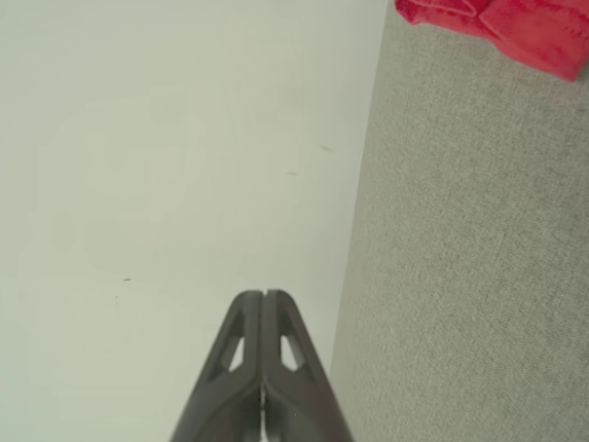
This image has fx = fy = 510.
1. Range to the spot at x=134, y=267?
62 centimeters
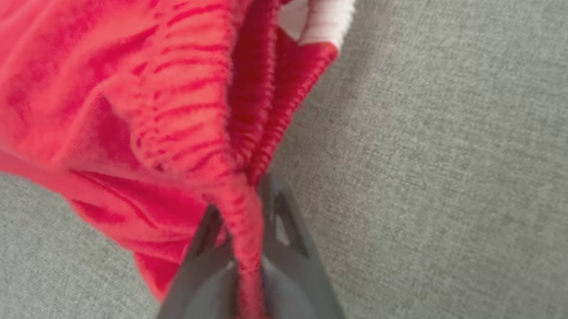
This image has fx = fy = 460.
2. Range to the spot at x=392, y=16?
14 centimeters
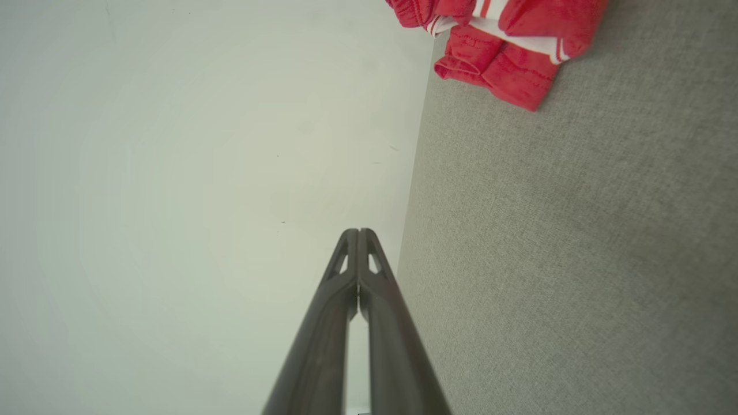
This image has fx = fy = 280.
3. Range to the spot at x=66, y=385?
78 centimeters
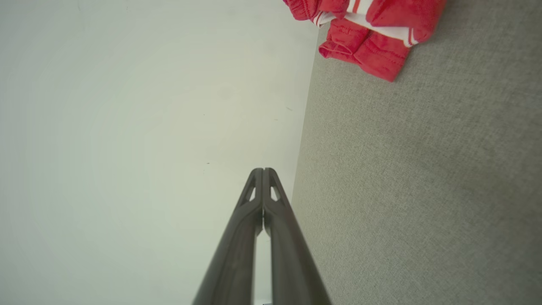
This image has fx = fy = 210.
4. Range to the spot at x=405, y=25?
11 centimeters
